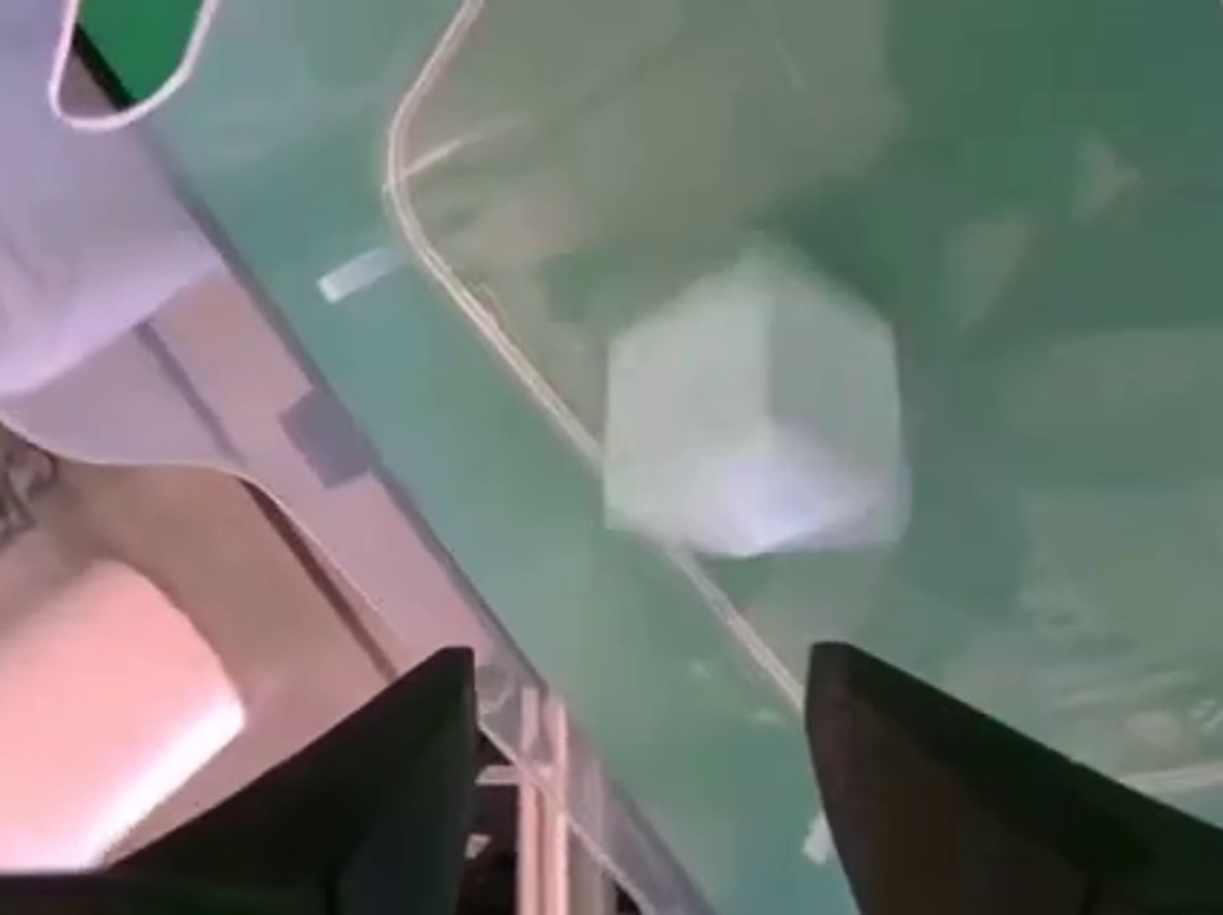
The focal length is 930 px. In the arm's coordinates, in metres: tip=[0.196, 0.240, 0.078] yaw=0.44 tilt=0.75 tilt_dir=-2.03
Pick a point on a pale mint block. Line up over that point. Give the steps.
Pale mint block: pixel (778, 447)
Spot straight below the gripper: (794, 487)
Offset right in the image ~ -0.003 m
Offset up in the image ~ 0.006 m
Image right, in the arm's axes = (cos(yaw), sin(yaw)) = (cos(0.44), sin(0.44)) = (0.905, 0.426)
Image up, in the arm's axes = (-sin(yaw), cos(yaw)) = (-0.426, 0.905)
Move = offset right * image right + offset up * image up = -0.003 * (0.905, 0.426) + 0.006 * (-0.426, 0.905) = (-0.005, 0.004) m
New position = tip + move = (0.196, 0.240) + (-0.005, 0.004) = (0.191, 0.244) m
Distance to move = sqrt((-0.005)**2 + 0.004**2) = 0.006 m
Lined up already (within 0.02 m)? 0.006 < 0.02, so yes
